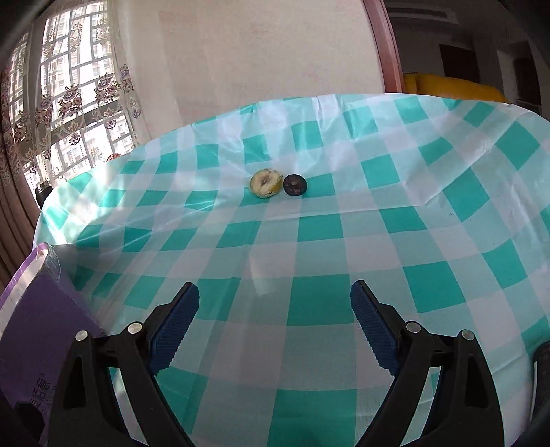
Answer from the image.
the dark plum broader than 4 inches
nope
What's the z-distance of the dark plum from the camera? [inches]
14.0 inches
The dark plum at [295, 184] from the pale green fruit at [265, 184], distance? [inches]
2.2 inches
